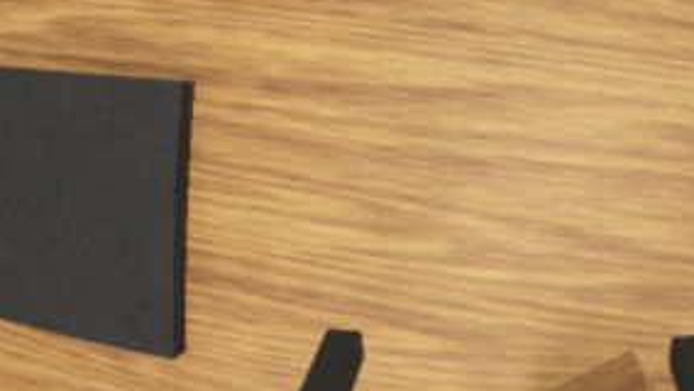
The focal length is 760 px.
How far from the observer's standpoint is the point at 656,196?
7.20 inches

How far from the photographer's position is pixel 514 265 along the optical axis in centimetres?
19.4

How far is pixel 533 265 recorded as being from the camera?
193 mm

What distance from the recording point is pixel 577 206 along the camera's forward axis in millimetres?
188

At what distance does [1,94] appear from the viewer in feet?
0.715

